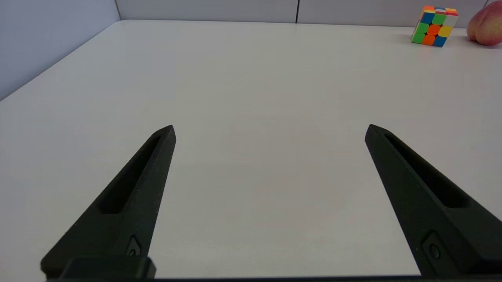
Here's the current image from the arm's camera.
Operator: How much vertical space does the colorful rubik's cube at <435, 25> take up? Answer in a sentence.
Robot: I'd say 5.7 centimetres.
